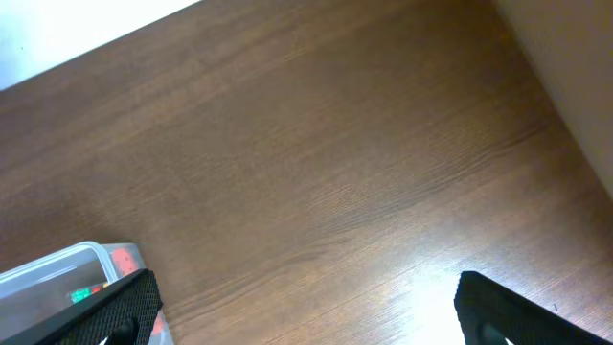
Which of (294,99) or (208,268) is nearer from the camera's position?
(208,268)

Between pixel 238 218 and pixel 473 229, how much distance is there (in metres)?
0.336

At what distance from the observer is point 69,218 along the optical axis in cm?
43.4

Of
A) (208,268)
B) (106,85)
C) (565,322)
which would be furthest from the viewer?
(106,85)

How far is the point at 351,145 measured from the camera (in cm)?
45.4

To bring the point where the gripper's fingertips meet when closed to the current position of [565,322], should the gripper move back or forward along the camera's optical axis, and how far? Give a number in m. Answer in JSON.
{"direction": "back", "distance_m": 0.031}

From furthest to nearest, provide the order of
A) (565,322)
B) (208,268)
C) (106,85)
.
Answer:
(106,85), (208,268), (565,322)

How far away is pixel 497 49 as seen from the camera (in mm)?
476

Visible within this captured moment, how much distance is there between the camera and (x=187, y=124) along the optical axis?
45.3cm

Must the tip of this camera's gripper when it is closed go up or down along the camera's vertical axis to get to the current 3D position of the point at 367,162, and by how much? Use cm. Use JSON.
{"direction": "up", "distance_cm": 4.8}

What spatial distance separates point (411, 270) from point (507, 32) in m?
0.396

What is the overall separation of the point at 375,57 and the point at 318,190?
0.221 meters

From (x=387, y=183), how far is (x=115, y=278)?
361 mm

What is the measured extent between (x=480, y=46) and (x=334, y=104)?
24.6 centimetres

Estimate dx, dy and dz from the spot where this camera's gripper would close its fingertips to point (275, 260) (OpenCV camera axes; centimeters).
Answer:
(-3.9, 8.9, 33.9)

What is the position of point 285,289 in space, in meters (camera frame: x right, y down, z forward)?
(-0.025, 0.164, 0.429)

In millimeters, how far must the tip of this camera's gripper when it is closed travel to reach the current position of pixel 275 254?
351

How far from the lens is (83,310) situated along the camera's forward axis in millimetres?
66

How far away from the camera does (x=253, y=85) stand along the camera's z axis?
462mm

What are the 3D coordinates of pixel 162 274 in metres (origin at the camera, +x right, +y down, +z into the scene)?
(-0.196, 0.143, 0.428)

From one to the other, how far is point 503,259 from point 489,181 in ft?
0.367

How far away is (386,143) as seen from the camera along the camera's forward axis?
45.6cm

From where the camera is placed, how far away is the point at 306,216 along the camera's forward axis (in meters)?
0.441

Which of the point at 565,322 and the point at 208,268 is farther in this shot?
the point at 208,268

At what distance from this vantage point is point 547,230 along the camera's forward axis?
445mm

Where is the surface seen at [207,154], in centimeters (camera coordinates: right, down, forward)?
(-13.9, -2.4, 44.9)
